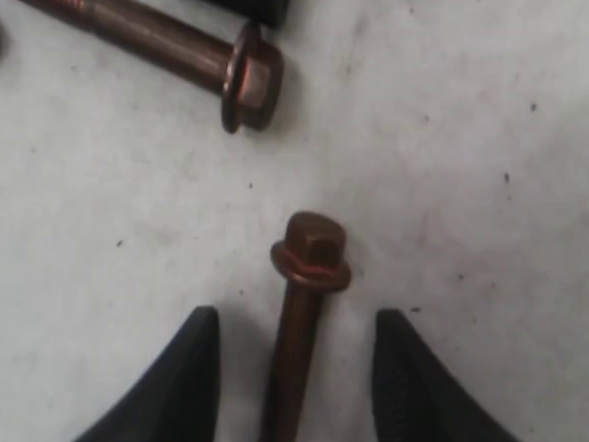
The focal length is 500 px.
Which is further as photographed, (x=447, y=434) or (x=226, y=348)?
(x=226, y=348)

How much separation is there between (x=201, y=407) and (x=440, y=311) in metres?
0.06

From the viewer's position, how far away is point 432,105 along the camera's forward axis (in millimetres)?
107

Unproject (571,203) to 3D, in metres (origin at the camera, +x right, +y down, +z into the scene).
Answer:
(0.061, -0.004, 0.110)

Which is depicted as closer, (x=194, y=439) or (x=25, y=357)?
(x=194, y=439)

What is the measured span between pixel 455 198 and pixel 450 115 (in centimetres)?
1.9

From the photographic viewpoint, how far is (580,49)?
0.10 m

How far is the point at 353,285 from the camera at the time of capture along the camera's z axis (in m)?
0.12

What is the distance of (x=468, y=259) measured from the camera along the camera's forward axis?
0.12 metres

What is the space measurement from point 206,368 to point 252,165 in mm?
44

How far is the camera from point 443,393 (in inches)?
3.19

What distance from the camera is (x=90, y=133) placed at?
0.378 ft

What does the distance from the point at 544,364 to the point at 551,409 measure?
11mm

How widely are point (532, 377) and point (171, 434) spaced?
85 millimetres

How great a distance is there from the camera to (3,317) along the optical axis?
0.420 ft

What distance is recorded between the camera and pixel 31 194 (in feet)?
0.39

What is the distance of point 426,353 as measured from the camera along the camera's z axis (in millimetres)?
92

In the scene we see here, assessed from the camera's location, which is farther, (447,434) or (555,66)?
(555,66)

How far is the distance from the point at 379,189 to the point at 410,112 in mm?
18

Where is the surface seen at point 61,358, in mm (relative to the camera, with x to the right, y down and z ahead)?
(-59, 34, 131)

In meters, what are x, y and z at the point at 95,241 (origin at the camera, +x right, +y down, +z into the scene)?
(-0.047, 0.005, 0.122)
